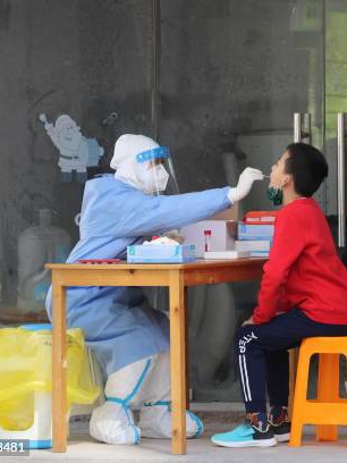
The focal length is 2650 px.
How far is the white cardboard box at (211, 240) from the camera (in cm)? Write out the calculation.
Edge pixels: (183, 242), (236, 231)
Actual span ≈ 25.9 cm
Span in the image = sqrt((236 - 183)^2 + (242 - 231)^2) = 54 px
Distance = focal length * actual span / span in the image = 2650 * 25.9 / 54 = 1271.0 cm
